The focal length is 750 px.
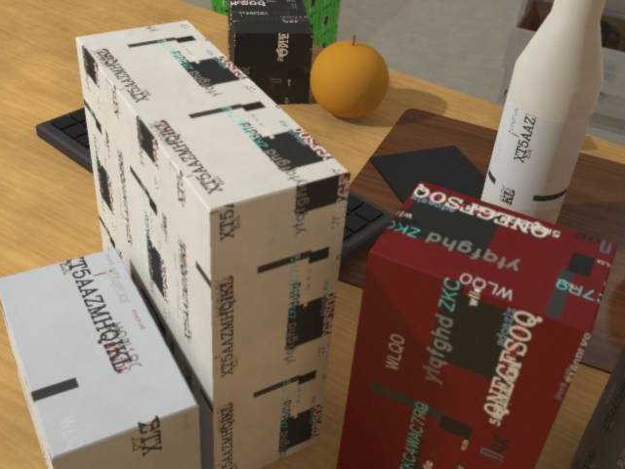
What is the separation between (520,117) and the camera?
0.523m

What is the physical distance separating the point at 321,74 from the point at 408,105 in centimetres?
11.3

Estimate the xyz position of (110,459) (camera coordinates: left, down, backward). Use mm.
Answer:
(90, 101, -336)

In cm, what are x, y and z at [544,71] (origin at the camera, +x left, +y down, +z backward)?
(-15.4, -10.8, -49.8)

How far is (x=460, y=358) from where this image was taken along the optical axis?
0.322 m

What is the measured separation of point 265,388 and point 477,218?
134 millimetres

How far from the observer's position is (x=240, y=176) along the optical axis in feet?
1.014

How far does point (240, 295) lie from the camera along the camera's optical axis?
12.83 inches

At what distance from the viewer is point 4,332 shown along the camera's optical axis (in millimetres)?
482

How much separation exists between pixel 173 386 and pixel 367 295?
0.103 meters

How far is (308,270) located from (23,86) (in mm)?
515

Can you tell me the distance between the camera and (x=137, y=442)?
1.110 feet

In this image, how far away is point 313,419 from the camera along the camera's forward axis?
0.415 m

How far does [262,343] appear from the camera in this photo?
0.353 m

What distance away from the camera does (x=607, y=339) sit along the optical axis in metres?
0.512

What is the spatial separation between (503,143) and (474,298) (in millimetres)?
271

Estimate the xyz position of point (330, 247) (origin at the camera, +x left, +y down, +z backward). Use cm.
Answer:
(-0.8, 0.6, -33.9)

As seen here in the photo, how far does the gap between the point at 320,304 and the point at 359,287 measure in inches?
7.20
